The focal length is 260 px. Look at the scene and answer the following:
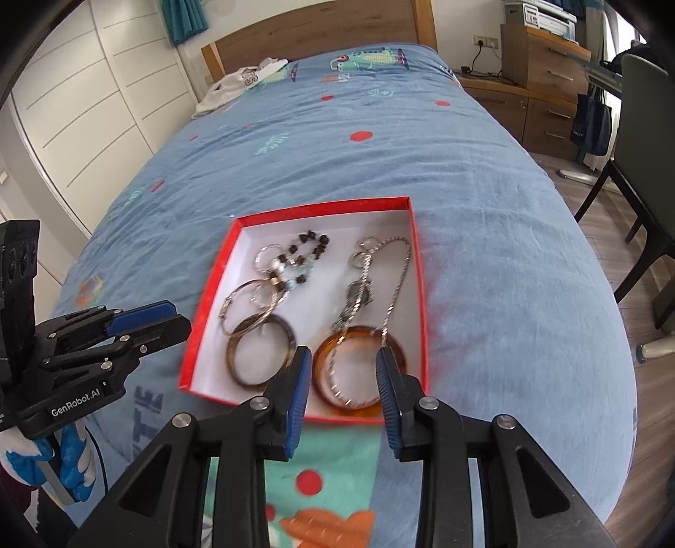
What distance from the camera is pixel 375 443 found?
160mm

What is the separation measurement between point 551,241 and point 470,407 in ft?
0.686

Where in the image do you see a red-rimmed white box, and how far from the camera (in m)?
(418, 270), 0.197 m

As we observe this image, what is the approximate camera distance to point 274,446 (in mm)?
60

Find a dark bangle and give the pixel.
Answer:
[291,337]

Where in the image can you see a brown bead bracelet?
[310, 249]

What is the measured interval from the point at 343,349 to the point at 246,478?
0.551ft

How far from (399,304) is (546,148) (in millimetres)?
1751

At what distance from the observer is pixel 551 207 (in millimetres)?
256

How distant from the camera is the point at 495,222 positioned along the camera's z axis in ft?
0.807

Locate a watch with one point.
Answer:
(359, 295)

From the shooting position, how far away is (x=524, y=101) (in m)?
0.909

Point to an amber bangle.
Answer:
[321, 358]

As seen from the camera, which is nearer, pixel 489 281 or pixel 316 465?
pixel 316 465

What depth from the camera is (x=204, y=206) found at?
1.294 ft

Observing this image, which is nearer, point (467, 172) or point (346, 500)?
point (346, 500)

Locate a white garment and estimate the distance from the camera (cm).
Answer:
(241,84), 102.9 cm

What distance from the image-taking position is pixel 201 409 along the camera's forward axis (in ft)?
0.663

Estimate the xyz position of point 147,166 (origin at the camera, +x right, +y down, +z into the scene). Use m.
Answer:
(-0.844, -0.519, 0.789)

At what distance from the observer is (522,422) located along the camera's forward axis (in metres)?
0.138

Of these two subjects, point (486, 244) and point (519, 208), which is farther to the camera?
point (519, 208)

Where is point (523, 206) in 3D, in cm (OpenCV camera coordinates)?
(22.5, -10.1, 25.7)

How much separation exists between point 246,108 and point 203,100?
0.715m
